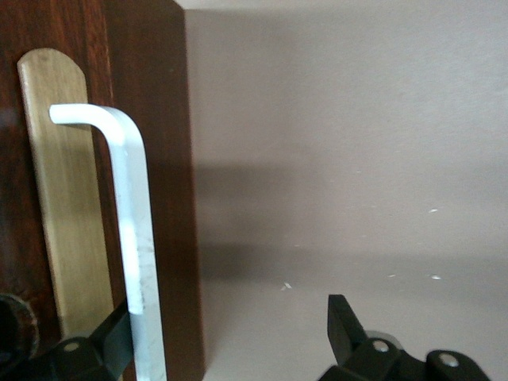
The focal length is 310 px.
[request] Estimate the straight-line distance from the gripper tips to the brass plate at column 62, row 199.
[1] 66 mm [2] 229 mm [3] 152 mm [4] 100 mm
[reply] [4] 100 mm
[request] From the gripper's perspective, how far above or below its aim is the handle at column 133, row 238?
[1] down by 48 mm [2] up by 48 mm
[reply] [2] up by 48 mm
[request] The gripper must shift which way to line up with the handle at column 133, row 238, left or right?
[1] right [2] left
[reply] [2] left
